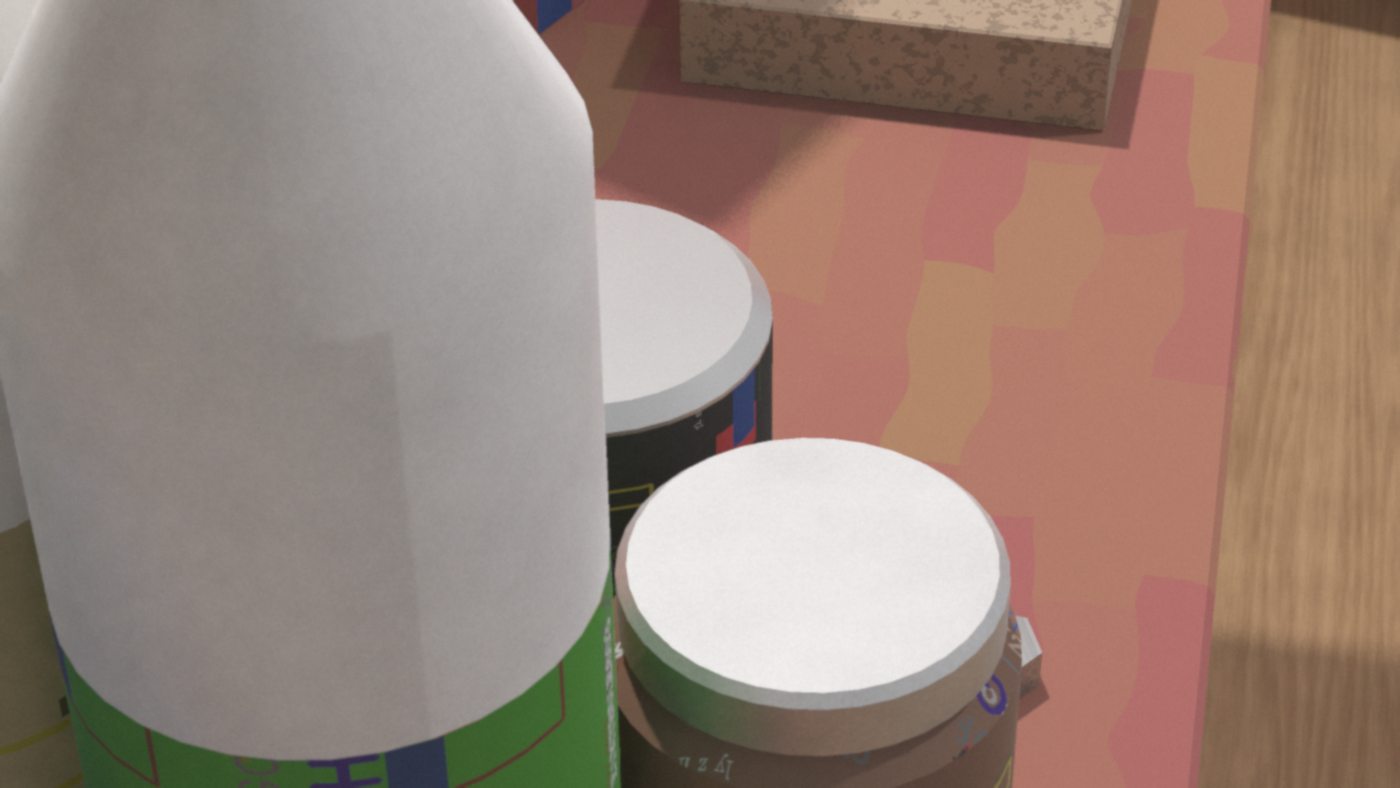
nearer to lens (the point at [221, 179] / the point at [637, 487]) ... The point at [221, 179]
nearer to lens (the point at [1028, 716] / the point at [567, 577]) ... The point at [567, 577]
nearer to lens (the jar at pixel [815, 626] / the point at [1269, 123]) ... The jar at pixel [815, 626]
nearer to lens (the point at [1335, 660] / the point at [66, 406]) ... The point at [66, 406]
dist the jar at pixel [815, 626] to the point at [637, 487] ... 0.083 m
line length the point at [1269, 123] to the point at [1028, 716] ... 1.659 m
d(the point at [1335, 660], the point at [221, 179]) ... 1.516 m
